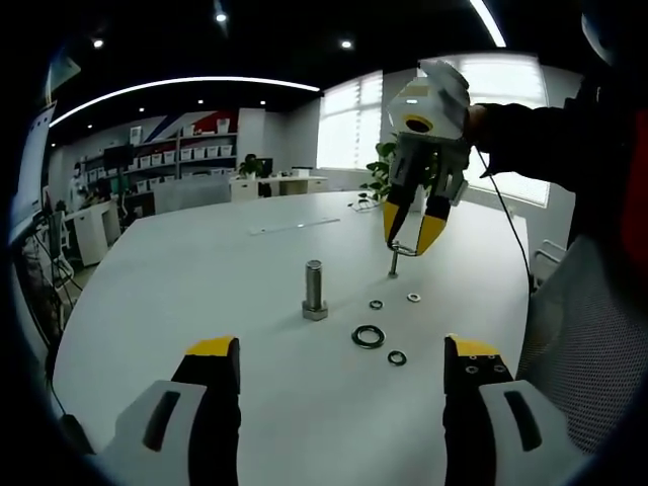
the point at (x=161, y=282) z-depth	0.3 m.
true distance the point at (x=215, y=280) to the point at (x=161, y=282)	0.1 m.
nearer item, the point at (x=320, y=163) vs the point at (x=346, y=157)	The point at (x=346, y=157).
